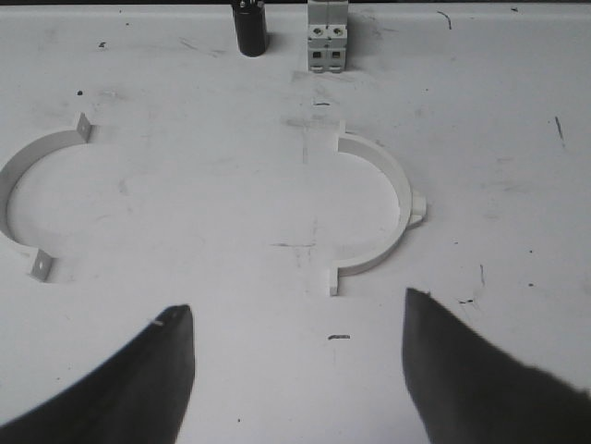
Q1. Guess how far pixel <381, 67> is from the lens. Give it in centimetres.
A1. 44.8 cm

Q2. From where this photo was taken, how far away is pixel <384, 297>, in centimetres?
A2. 34.4 cm

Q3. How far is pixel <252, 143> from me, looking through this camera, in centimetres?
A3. 41.2 cm

